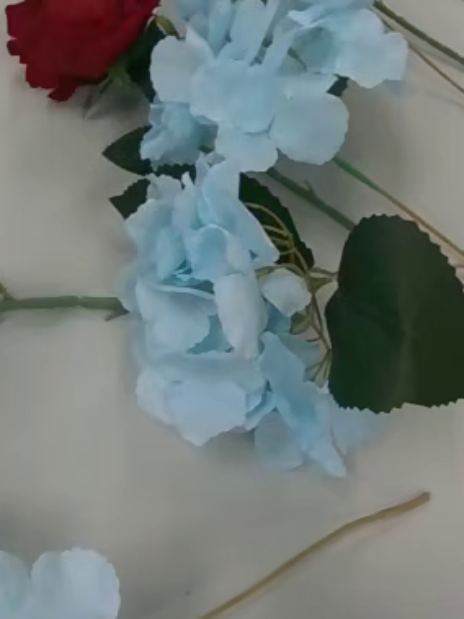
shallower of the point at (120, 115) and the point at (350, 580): The point at (350, 580).
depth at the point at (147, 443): 330 mm.
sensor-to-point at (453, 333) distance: 261 mm.
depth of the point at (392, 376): 257 mm.
